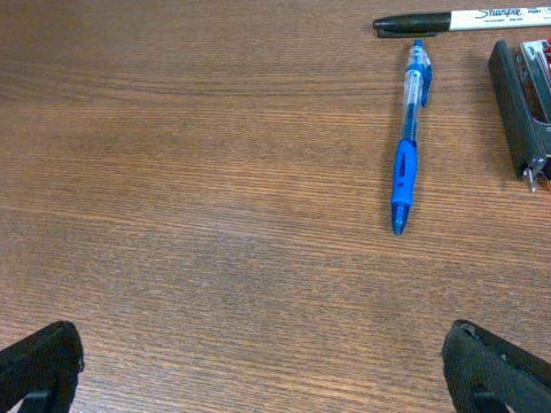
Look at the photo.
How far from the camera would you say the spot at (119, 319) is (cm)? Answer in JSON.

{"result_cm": 20.3}

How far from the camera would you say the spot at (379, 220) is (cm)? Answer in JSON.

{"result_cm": 20.4}

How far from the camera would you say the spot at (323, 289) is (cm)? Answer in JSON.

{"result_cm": 19.2}

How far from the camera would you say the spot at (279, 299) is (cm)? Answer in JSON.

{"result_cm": 19.3}

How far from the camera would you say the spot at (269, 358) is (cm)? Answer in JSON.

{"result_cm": 18.0}

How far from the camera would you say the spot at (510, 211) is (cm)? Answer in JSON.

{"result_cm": 19.4}

